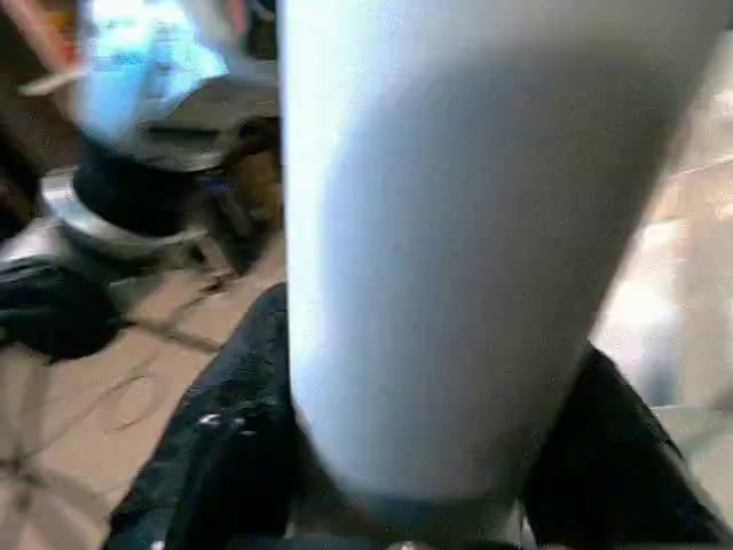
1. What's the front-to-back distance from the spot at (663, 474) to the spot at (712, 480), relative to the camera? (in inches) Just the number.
5.2
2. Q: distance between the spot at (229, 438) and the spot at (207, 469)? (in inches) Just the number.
0.2
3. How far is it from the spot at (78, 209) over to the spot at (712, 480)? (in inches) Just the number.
11.8
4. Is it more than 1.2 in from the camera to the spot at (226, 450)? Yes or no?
yes
